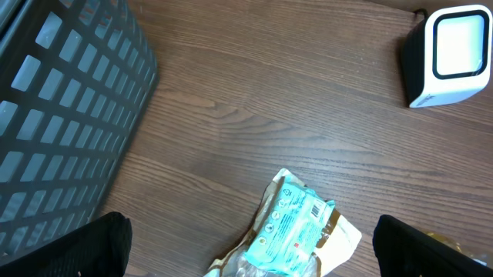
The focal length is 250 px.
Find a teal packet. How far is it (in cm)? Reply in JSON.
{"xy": [281, 248], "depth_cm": 33.0}
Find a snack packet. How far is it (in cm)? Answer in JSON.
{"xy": [302, 238], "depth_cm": 33.1}
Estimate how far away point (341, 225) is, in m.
0.369
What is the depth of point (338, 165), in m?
0.392
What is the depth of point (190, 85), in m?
0.422
